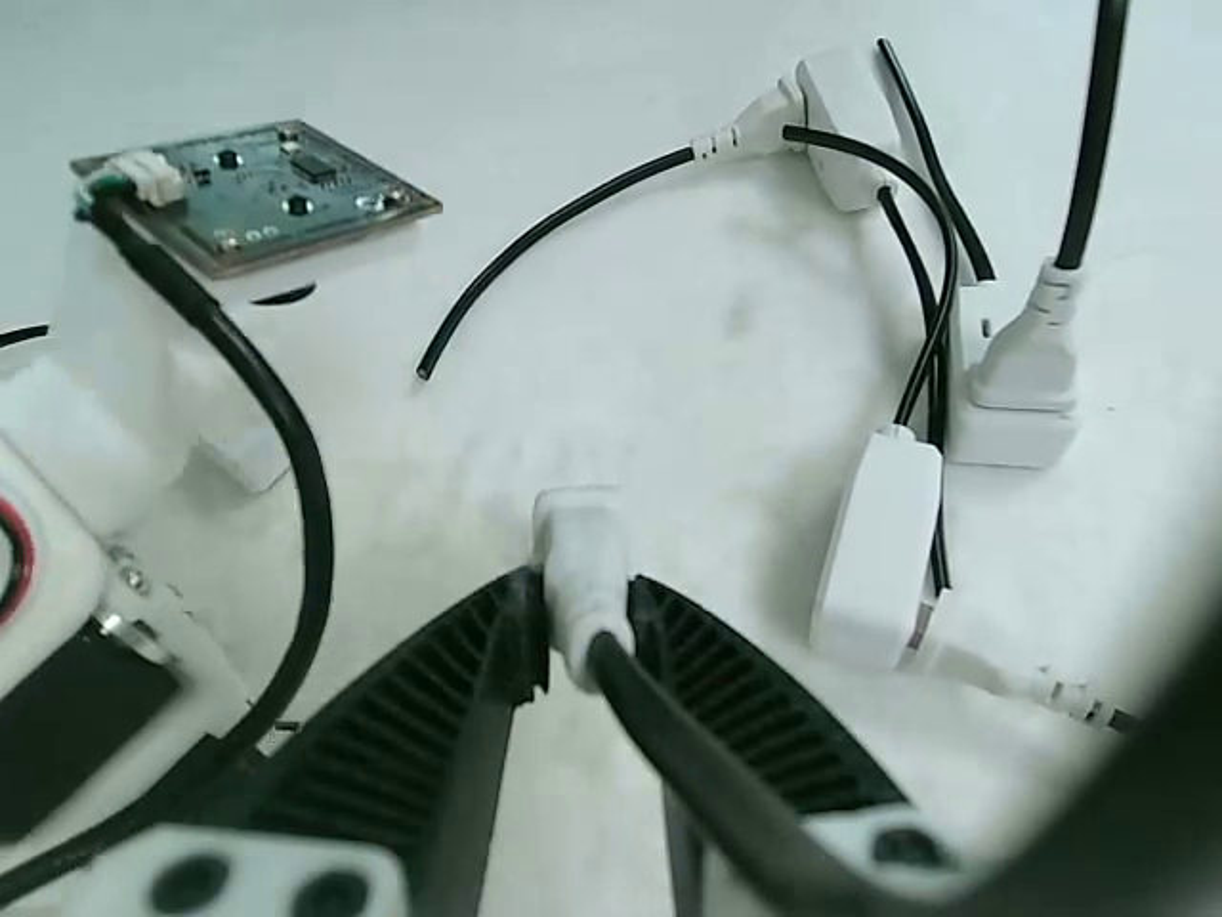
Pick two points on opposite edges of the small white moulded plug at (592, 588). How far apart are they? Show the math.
Actual size ≈ 1.3 cm
Edges: (544, 596), (627, 583)
Size in the image = √((627 − 544)² + (596 − 583)²) = 84 px
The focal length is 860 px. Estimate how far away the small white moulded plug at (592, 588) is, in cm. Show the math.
Depth = focal length × actual size / size in the image = 860 × 1.3 / 84 = 13.3 cm
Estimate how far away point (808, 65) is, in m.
0.28
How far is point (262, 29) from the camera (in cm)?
38.7
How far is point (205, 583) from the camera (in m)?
0.25
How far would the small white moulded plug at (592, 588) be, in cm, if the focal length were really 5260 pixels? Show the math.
Depth = focal length × actual size / size in the image = 5260 × 1.3 / 84 = 81.4 cm
